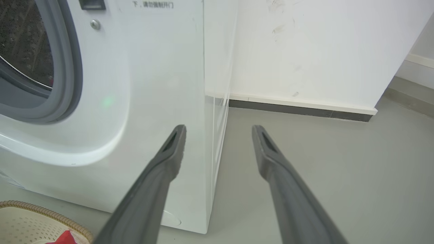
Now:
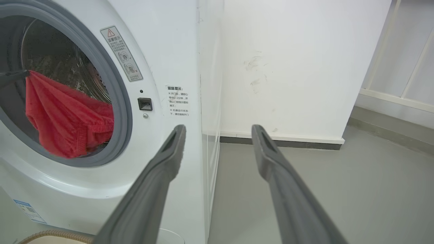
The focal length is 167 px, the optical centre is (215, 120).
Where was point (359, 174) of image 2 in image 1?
[392, 151]
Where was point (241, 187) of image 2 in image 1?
[251, 158]
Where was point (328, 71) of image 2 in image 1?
[378, 17]
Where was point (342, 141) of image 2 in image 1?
[374, 112]
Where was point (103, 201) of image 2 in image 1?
[70, 168]
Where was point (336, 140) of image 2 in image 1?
[367, 110]
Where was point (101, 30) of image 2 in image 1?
out of view
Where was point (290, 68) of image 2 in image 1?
[328, 9]
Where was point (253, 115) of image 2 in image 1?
[271, 74]
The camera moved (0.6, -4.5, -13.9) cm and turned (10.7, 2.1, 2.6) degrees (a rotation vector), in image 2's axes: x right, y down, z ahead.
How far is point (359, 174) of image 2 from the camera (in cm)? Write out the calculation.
In image 1: (392, 151)
Lens distortion: too large to triangulate
Depth ≈ 75.9 cm
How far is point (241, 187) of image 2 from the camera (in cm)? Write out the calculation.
In image 1: (251, 158)
Lens distortion: small
Corrected for the turn = (251, 158) rotated by (-10.7, -2.1, -2.6) degrees = (249, 191)
Shift in x = 249 - 241 = 8 px, too small to triangulate
Depth ≈ 71.3 cm
